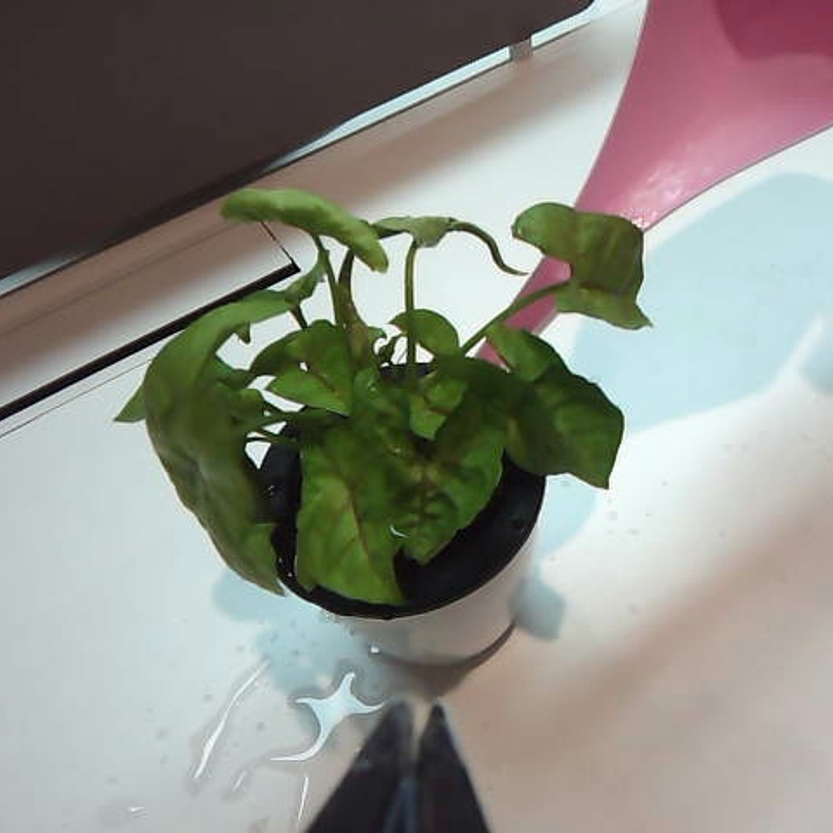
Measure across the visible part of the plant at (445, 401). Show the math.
Real span: about 15.5 cm
Opposite edges: (141, 386), (619, 411)
Span in the image = sqrt((619 - 141)^2 + (411 - 386)^2) = 479 px
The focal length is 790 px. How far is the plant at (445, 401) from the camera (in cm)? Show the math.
Depth = focal length * real span / span in the image = 790 * 15.5 / 479 = 25.6 cm
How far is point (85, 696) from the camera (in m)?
0.444
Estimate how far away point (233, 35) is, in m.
0.618
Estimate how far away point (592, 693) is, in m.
0.415
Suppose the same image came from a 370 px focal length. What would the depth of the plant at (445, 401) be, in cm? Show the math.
Depth = focal length * real span / span in the image = 370 * 15.5 / 479 = 12.0 cm
